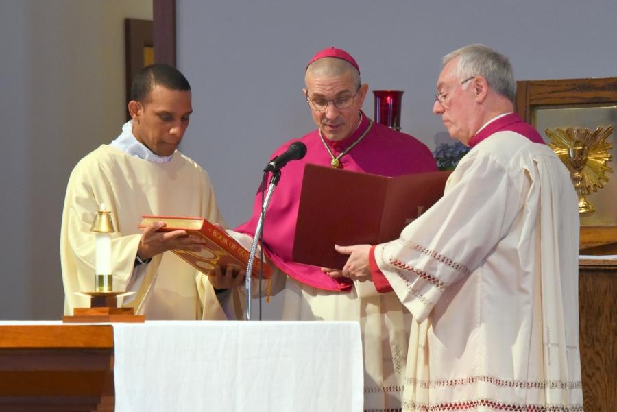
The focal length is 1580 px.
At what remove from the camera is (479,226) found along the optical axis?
18.9 ft

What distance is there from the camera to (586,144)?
970cm

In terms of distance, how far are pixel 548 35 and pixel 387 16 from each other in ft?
3.73

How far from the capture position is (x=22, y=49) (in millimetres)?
11680

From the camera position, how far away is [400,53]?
1044 cm

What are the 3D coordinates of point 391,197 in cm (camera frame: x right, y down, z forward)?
(33, -4, 631)

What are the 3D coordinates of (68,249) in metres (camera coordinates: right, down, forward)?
(-1.06, 0.19, 7.00)

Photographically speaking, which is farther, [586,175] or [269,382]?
[586,175]

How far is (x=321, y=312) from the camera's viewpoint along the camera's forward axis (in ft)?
24.1

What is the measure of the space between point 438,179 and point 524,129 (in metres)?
0.40

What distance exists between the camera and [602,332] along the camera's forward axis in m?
8.53

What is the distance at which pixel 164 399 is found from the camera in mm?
4832

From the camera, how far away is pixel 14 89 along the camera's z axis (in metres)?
11.6

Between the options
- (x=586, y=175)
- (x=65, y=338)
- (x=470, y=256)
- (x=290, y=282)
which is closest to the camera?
(x=65, y=338)

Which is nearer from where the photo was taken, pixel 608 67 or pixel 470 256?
pixel 470 256

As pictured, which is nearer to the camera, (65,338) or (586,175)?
(65,338)

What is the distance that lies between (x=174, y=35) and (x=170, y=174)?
10.9 feet

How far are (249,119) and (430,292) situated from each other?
5140 mm

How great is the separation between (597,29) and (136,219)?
377cm

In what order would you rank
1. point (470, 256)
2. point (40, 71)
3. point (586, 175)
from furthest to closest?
point (40, 71) → point (586, 175) → point (470, 256)

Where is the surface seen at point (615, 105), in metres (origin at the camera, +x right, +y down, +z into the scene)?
(1.86, -0.61, 9.58)

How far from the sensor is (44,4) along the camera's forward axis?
11.9 meters

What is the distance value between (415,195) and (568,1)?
4.00 metres
